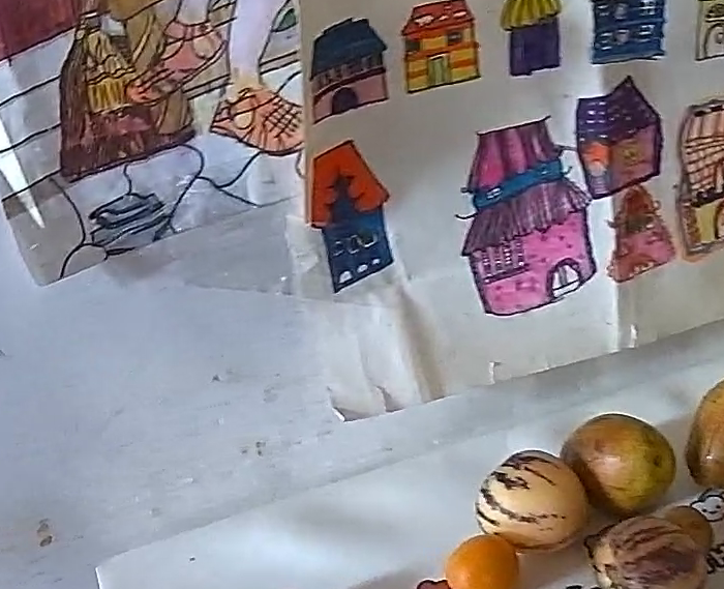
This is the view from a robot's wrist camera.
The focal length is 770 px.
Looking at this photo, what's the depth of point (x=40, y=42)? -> 14.1 inches
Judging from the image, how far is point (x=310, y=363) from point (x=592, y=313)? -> 6.8 inches
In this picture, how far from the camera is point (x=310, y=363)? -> 17.8 inches
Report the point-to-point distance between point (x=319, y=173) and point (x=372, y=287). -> 2.9 inches
